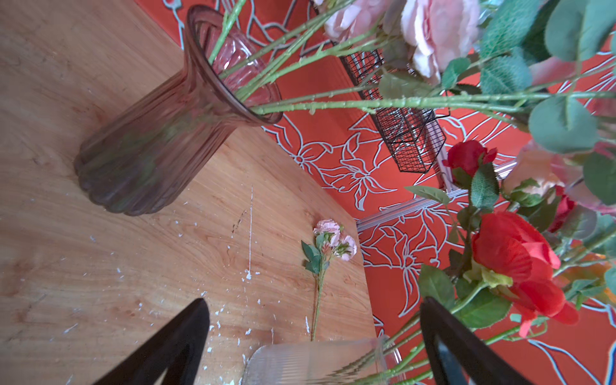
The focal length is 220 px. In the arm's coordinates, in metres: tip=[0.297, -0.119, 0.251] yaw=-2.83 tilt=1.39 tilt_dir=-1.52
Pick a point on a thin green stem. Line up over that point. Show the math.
Thin green stem: pixel (229, 18)
Spot straight below the gripper: (86, 369)
Offset right in the picture ≈ -0.096 m (measured in the arm's xy plane; from this camera angle, the point appears right of the landing spot)
Offset up in the picture ≈ 0.192 m
Picture right, in the arm's axes = (cos(yaw), sin(yaw)) = (cos(-2.83), sin(-2.83)) = (-0.952, -0.307)
Picture up, in the arm's axes = (-sin(yaw), cos(yaw)) = (0.307, -0.952)
Move = offset right · picture right + offset up · picture up = -0.096 · (-0.952, -0.307) + 0.192 · (0.307, -0.952) = (0.150, -0.153) m
Target = tip + move = (0.297, -0.119) + (0.150, -0.153) = (0.447, -0.272) m
Length of the move = √(0.150² + (-0.153)²) = 0.214 m
Lined up to begin with (within 0.02 m)? 0.214 ≥ 0.02, so no
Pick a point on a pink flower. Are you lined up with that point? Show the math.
Pink flower: pixel (437, 23)
Spot straight below the gripper: (86, 369)
Offset right in the picture ≈ -0.008 m (measured in the arm's xy plane; from this camera angle, the point appears right of the landing spot)
Offset up in the picture ≈ 0.151 m
Picture right, in the arm's axes = (cos(yaw), sin(yaw)) = (cos(-2.83), sin(-2.83)) = (-0.952, -0.307)
Picture up, in the arm's axes = (-sin(yaw), cos(yaw)) = (0.307, -0.952)
Move = offset right · picture right + offset up · picture up = -0.008 · (-0.952, -0.307) + 0.151 · (0.307, -0.952) = (0.054, -0.141) m
Target = tip + move = (0.297, -0.119) + (0.054, -0.141) = (0.351, -0.260) m
Length of the move = √(0.054² + (-0.141)²) = 0.151 m
Lined up (within 0.02 m)? 0.151 ≥ 0.02, so no
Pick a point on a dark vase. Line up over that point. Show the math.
Dark vase: pixel (138, 162)
Spot straight below the gripper: (86, 369)
Offset right in the picture ≈ -0.072 m (measured in the arm's xy plane; from this camera angle, the point appears right of the landing spot)
Offset up in the picture ≈ 0.131 m
Picture right, in the arm's axes = (cos(yaw), sin(yaw)) = (cos(-2.83), sin(-2.83)) = (-0.952, -0.307)
Picture up, in the arm's axes = (-sin(yaw), cos(yaw)) = (0.307, -0.952)
Move = offset right · picture right + offset up · picture up = -0.072 · (-0.952, -0.307) + 0.131 · (0.307, -0.952) = (0.109, -0.103) m
Target = tip + move = (0.297, -0.119) + (0.109, -0.103) = (0.406, -0.222) m
Length of the move = √(0.109² + (-0.103)²) = 0.150 m
Lined up to begin with (within 0.02 m)? 0.150 ≥ 0.02, so no
